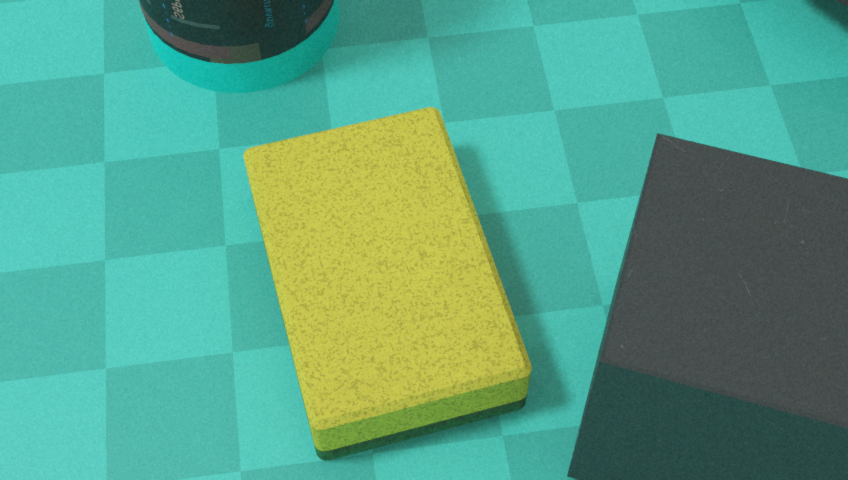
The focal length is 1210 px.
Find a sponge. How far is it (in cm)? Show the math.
Pixel: (385, 283)
Edges: (352, 124), (429, 433)
Size in the image = √((429 − 352)² + (433 − 124)²) = 318 px
Real size ≈ 9.4 cm
Distance = focal length × real size / size in the image = 1210 × 9.4 / 318 = 35.8 cm
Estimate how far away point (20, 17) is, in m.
0.414
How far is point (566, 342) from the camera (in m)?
0.349
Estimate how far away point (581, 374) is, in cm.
34.4
